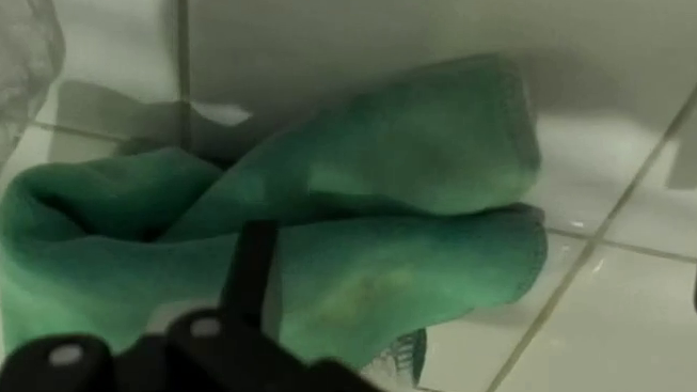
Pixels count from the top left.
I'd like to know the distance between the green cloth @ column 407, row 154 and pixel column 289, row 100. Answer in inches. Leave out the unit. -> 1.5
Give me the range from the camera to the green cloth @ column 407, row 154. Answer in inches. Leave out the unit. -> 6.5
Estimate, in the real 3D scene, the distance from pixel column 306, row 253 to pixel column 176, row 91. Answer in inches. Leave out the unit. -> 2.2
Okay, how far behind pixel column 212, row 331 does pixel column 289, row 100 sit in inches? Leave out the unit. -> 2.9
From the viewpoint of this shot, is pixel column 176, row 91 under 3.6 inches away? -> no
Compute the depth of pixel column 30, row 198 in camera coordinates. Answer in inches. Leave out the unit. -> 6.6
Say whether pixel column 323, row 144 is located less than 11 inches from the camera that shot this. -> yes
